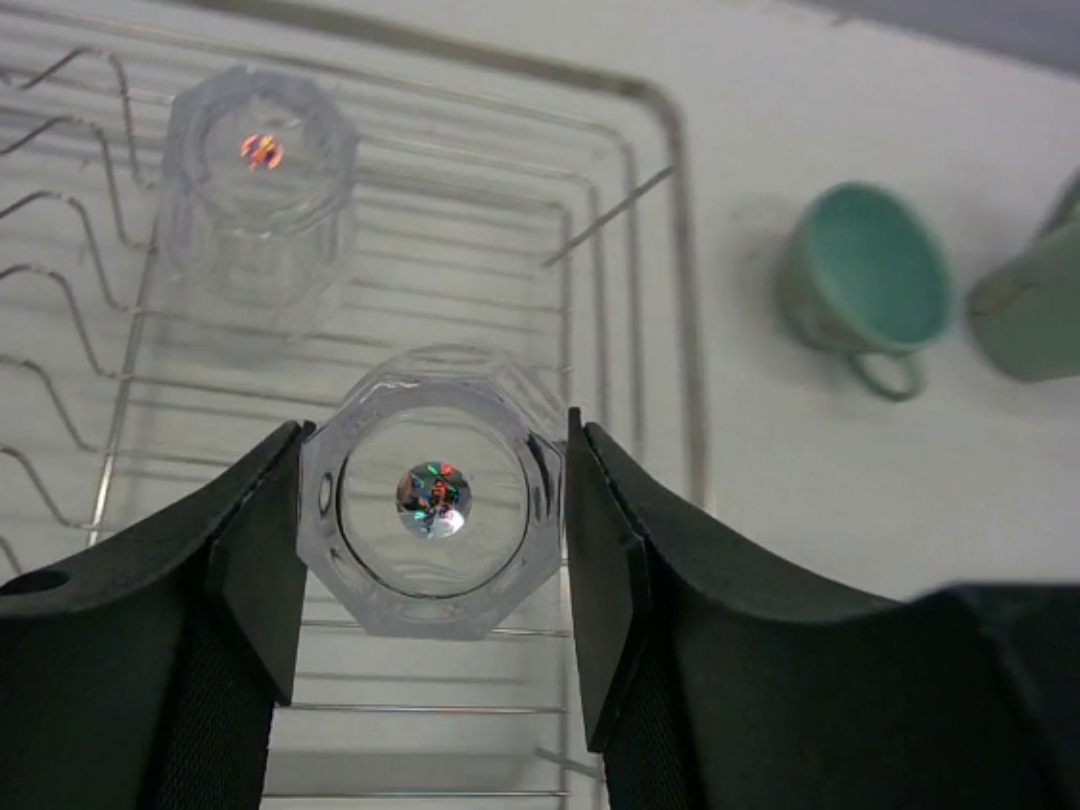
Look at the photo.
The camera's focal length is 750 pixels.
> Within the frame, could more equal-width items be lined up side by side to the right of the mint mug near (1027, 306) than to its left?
No
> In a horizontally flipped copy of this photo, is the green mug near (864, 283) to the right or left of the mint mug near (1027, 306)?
Right
